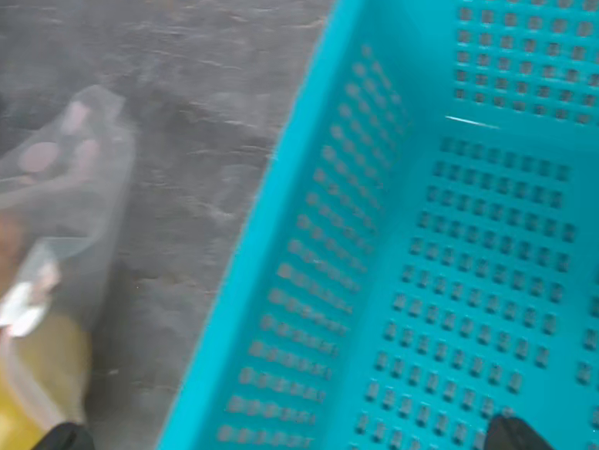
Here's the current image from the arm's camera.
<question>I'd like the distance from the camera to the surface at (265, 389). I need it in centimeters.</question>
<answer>Approximately 23.2 centimeters.</answer>
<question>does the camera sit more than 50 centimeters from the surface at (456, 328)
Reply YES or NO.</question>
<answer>NO</answer>
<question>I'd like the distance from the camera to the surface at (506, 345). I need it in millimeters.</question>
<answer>About 270 millimeters from the camera.</answer>
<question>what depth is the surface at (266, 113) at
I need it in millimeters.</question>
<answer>Roughly 354 millimeters from the viewpoint.</answer>
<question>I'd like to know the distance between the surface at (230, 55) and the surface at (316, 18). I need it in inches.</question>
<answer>About 2.7 inches apart.</answer>
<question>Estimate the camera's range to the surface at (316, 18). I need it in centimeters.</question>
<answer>It's 36.3 centimeters away.</answer>
